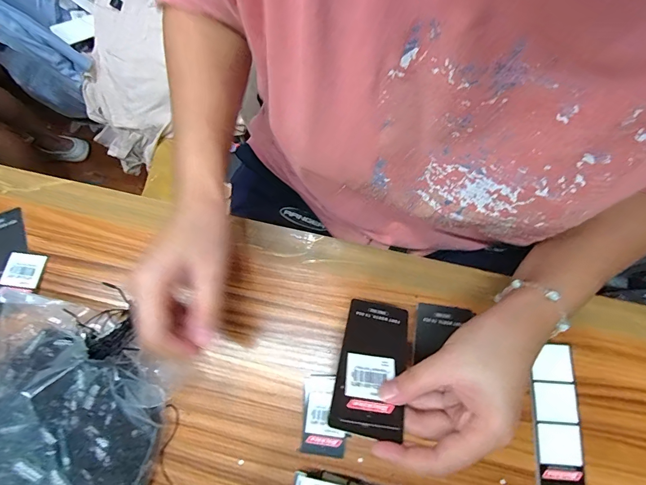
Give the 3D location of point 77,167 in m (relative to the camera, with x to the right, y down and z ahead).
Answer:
(-0.950, -0.289, 1.342)

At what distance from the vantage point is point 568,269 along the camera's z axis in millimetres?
256

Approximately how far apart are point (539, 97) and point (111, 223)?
0.38 m

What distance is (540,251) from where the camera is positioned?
288 millimetres

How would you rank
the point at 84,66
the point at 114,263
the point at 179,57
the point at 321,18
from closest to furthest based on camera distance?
1. the point at 321,18
2. the point at 179,57
3. the point at 114,263
4. the point at 84,66

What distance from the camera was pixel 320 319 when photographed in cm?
33.0

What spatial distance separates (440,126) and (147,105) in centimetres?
83.3

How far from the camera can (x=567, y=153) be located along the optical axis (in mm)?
193

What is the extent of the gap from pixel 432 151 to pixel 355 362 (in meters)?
0.16

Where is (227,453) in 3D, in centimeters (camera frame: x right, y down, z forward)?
(-8.4, 18.5, 30.5)

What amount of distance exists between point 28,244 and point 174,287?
232 mm

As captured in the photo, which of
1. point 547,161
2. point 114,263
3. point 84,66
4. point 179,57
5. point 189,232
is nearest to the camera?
point 547,161

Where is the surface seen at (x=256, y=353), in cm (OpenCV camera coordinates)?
(-6.2, 10.4, 32.4)

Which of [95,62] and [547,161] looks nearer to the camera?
[547,161]

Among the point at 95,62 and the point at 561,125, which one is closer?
the point at 561,125

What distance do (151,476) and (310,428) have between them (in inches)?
5.58

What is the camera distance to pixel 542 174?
0.21 metres

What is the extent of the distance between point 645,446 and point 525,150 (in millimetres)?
293

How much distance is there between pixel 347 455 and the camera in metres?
0.30

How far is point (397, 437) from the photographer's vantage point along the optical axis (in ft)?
0.71

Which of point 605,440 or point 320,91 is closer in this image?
point 320,91

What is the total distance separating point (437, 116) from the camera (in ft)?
0.69

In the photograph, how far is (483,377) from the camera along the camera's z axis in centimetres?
21.2
